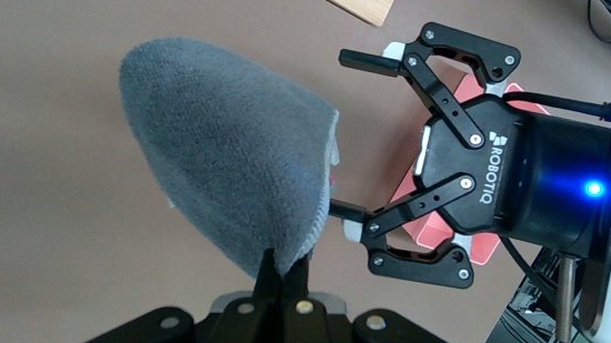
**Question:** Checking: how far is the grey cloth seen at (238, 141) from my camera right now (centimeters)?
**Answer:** 16.2

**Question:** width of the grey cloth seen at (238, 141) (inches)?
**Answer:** 2.8

